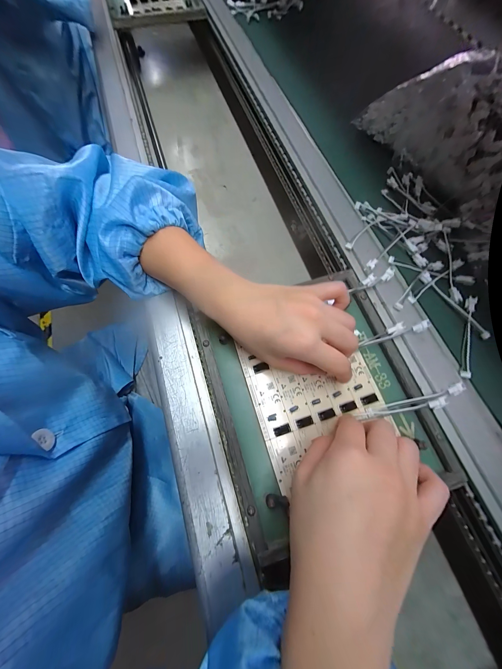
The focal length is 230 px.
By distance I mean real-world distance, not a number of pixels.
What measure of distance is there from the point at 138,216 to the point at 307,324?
0.181 meters

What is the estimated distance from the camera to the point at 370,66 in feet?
1.859

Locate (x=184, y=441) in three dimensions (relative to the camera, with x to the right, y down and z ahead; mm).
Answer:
(-63, 102, 222)

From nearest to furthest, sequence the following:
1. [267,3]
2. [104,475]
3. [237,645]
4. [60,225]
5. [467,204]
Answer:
[237,645], [60,225], [104,475], [467,204], [267,3]

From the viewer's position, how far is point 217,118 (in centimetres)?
57.5

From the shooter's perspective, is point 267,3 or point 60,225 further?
point 267,3

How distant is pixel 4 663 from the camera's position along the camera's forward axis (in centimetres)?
13.2

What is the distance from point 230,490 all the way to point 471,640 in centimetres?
32.8

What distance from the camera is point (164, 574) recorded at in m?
0.353

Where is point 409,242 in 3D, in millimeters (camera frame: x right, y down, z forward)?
(207, -120, 304)

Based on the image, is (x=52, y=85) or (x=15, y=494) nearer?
(x=15, y=494)

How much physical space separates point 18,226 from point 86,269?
6.4 centimetres

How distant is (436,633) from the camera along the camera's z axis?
0.254 m

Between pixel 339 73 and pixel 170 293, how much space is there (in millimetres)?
743

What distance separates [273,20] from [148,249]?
688 mm

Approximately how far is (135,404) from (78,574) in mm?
251

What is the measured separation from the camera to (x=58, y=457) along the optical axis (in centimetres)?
21.1

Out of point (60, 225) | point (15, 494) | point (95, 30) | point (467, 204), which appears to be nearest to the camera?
point (15, 494)

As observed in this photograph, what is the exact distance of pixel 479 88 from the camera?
284 millimetres

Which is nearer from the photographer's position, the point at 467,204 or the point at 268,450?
the point at 268,450

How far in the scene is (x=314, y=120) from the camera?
66.0 centimetres

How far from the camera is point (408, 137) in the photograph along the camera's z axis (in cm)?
33.3

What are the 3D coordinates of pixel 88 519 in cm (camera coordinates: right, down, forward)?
(-14.9, 16.9, 21.4)
